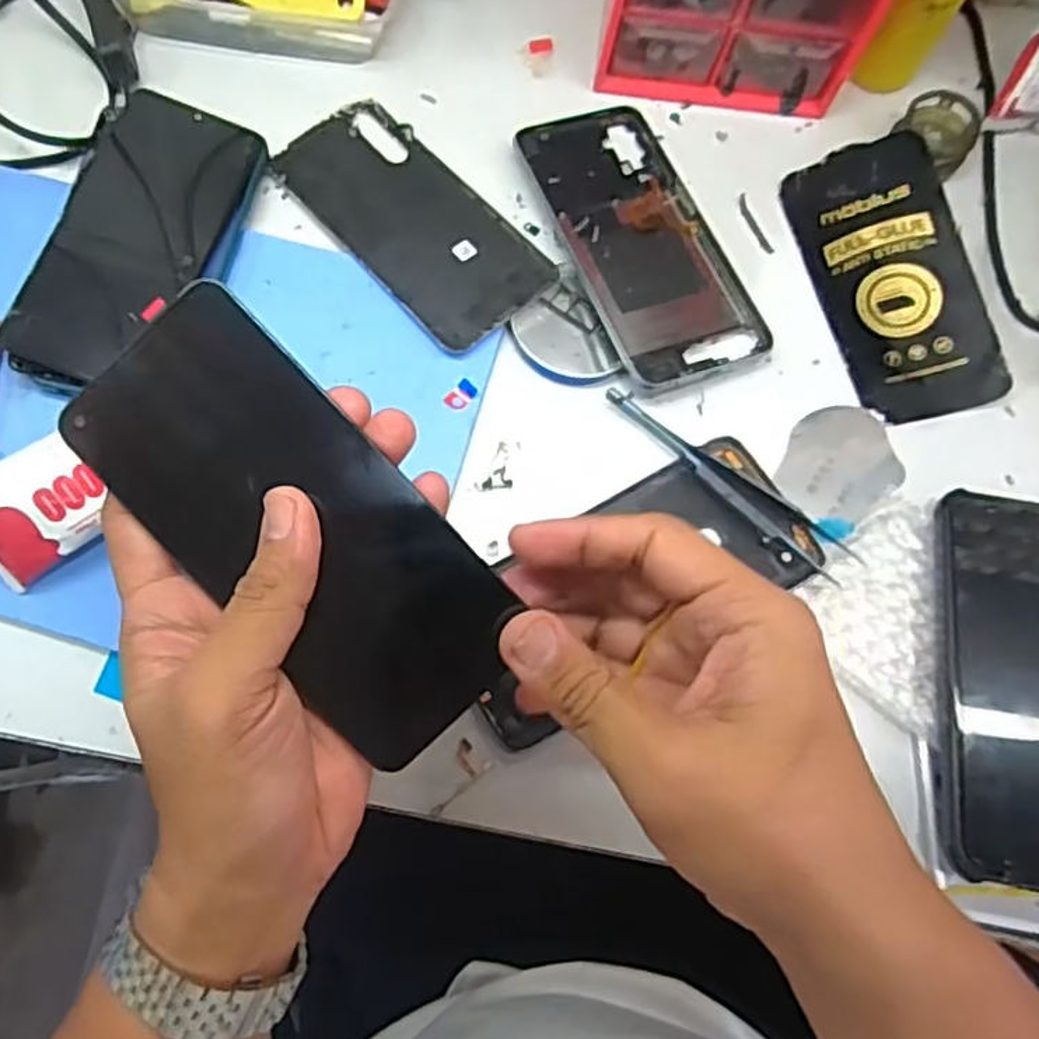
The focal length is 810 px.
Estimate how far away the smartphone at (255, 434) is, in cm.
26.5
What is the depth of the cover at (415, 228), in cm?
40.9
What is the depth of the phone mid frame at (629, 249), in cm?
40.3
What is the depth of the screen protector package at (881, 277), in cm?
39.7
